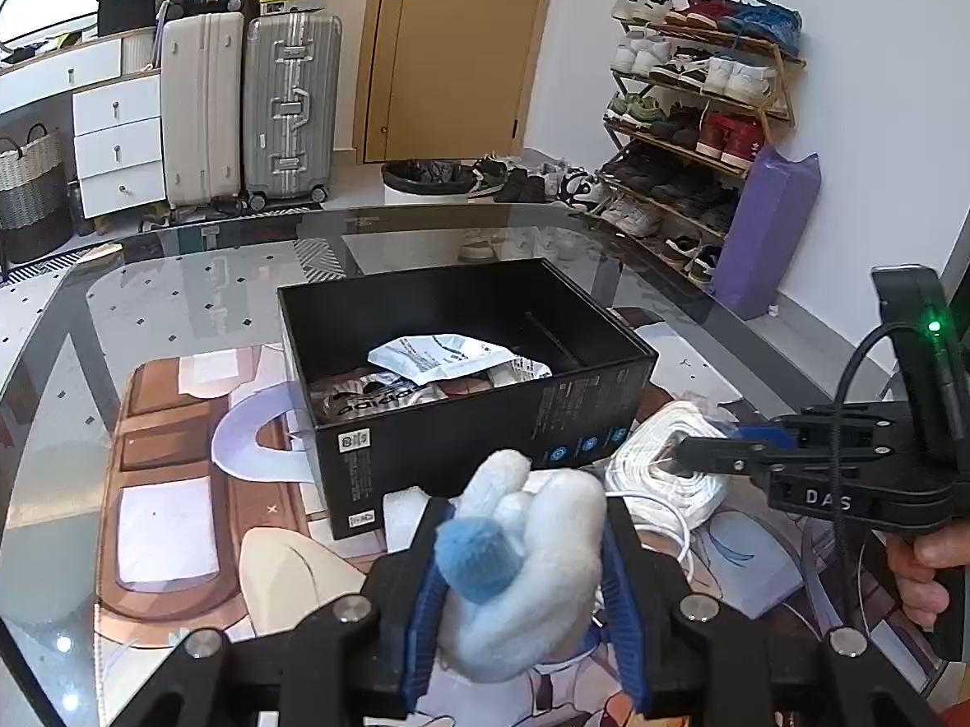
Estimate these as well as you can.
- the black box observed depth: 10 inches
- distance from the black box at (466, 370) to the white plush toy at (531, 576): 7 inches
- the blue pompom depth estimate: 3 inches
